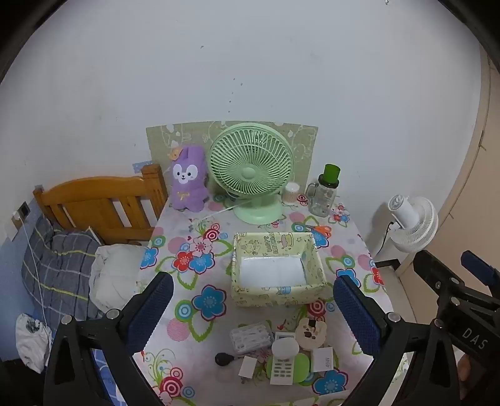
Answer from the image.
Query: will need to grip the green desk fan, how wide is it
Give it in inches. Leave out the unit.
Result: 8.4
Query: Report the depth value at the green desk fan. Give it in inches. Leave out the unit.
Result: 16.5
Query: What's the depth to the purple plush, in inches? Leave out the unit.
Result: 24.0
